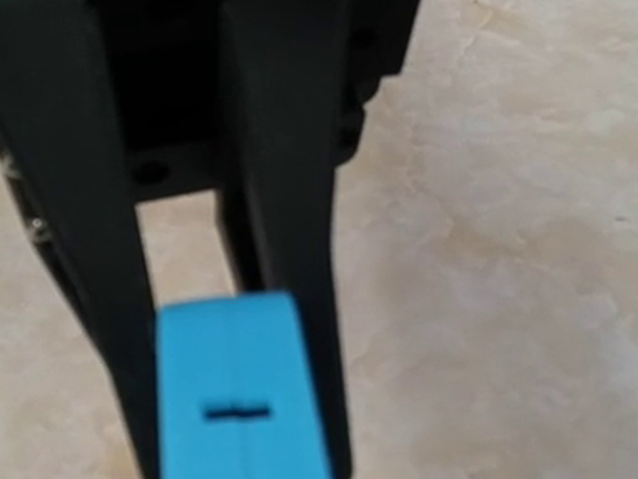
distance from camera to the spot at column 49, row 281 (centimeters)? 33.1 centimetres
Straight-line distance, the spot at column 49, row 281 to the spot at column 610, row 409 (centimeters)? 21.7 centimetres
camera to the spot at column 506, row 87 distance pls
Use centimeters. 42.4 centimetres
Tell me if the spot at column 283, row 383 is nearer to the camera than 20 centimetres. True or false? True
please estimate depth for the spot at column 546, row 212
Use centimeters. 35.1 centimetres
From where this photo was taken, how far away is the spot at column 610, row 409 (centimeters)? 27.6 centimetres
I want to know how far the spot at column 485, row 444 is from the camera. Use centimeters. 26.8 centimetres
